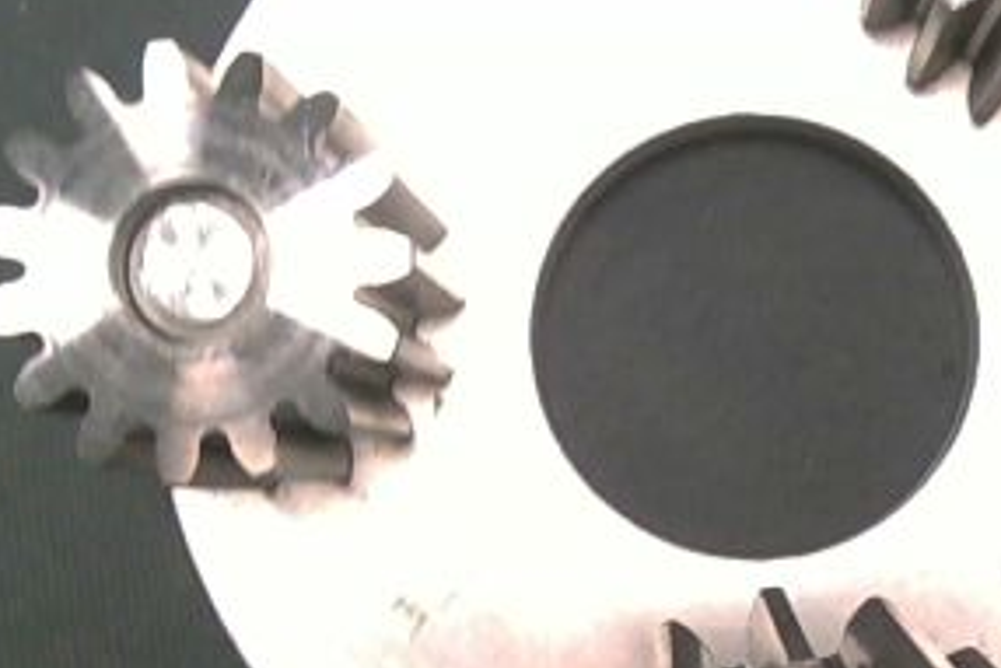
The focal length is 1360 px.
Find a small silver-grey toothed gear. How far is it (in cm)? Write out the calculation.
Position in the image: (218, 250)
Endpoints: (26, 267), (422, 258)
Apparent span = sqrt((422 - 26)^2 + (267 - 258)^2) = 396 px
Real span: about 3.6 cm
Depth = focal length * real span / apparent span = 1360 * 3.6 / 396 = 12.4 cm
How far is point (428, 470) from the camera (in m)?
0.15
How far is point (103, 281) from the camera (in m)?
0.12
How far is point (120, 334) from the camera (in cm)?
12.3
